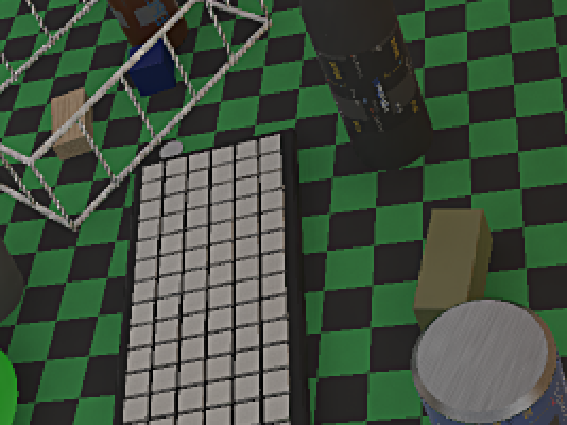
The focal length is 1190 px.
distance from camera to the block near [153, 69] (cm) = 98.2
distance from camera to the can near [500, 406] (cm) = 59.2
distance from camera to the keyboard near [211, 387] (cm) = 76.9
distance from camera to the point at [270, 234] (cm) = 83.6
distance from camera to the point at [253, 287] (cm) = 81.1
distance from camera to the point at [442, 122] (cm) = 87.9
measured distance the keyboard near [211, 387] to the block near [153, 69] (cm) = 31.9
